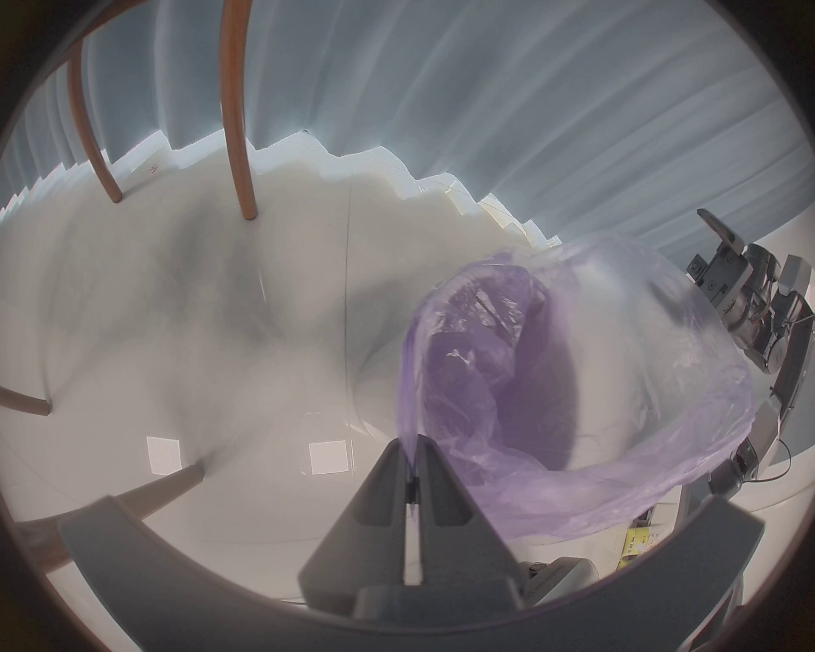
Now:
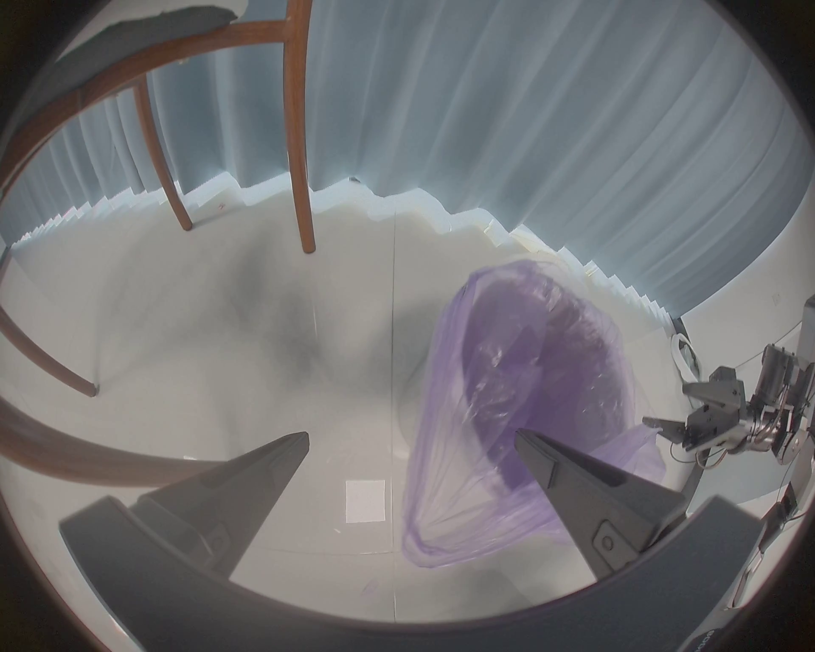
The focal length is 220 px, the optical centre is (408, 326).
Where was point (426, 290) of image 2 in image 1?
[383, 262]
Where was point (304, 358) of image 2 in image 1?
[252, 343]
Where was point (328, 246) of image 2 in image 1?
[273, 211]
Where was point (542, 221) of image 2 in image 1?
[512, 193]
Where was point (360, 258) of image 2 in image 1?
[311, 225]
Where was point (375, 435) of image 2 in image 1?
[332, 419]
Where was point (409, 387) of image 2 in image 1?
[365, 368]
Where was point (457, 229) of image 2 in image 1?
[421, 194]
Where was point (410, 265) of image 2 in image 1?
[367, 233]
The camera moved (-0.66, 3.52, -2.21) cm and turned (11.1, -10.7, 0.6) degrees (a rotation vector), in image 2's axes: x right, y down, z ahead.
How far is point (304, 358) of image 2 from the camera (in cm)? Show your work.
In image 1: (252, 343)
Lens distortion: too large to triangulate
Depth by eye ≈ 33.9 cm
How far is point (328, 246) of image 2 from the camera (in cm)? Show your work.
In image 1: (273, 211)
Lens distortion: too large to triangulate
Depth by eye ≈ 45.3 cm
